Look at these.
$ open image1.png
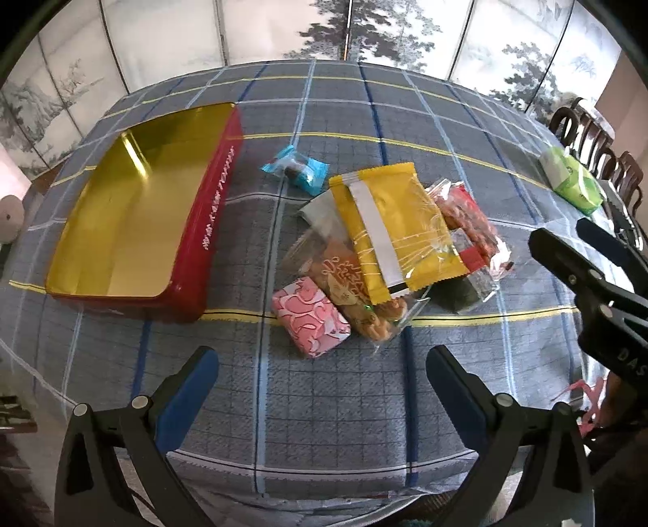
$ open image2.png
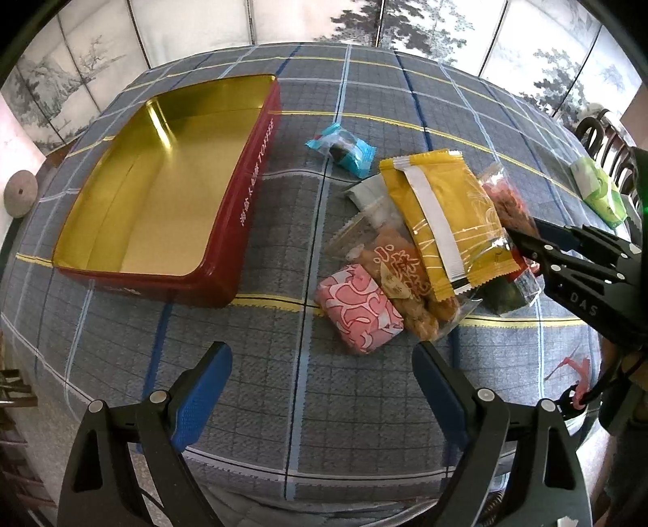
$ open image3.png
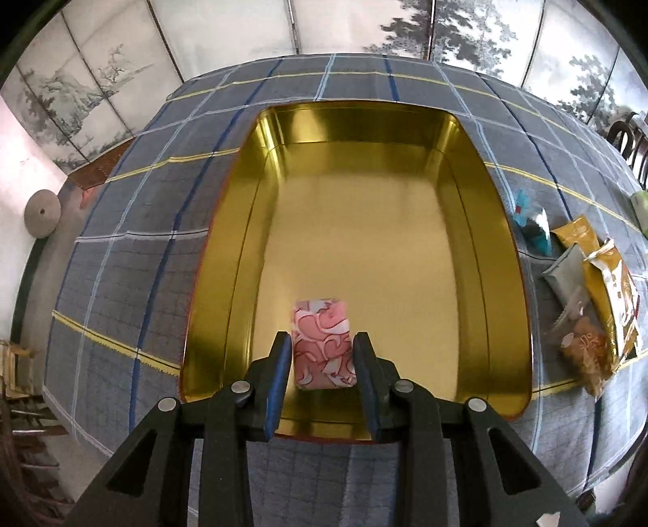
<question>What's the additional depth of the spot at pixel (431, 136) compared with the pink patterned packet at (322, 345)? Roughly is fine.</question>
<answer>Approx. 70 mm.</answer>
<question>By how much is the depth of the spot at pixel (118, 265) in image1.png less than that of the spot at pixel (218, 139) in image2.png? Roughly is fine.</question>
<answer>36 mm.</answer>
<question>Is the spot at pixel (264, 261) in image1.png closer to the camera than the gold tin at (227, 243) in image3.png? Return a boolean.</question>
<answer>False</answer>
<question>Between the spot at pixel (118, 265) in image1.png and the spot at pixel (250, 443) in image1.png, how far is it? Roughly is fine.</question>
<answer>Approx. 204 mm.</answer>
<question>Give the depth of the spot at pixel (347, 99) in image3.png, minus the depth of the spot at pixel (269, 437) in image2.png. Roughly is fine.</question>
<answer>138 mm.</answer>
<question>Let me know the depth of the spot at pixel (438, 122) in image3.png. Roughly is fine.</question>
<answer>Approx. 175 mm.</answer>
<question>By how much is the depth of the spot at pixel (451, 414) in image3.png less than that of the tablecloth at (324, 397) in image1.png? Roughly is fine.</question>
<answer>86 mm.</answer>
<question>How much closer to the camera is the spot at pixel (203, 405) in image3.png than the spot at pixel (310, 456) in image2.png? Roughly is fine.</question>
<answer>49 mm.</answer>
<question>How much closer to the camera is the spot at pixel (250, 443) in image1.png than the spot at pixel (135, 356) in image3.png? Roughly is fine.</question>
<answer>21 mm.</answer>
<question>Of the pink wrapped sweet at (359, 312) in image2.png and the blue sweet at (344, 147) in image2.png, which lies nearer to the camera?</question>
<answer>The pink wrapped sweet.</answer>
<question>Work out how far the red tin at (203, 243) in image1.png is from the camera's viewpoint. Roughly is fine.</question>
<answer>Approx. 170 mm.</answer>
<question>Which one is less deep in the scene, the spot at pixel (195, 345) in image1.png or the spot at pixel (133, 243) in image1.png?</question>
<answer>The spot at pixel (195, 345) in image1.png.</answer>
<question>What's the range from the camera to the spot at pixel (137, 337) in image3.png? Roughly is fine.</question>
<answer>Approx. 160 mm.</answer>
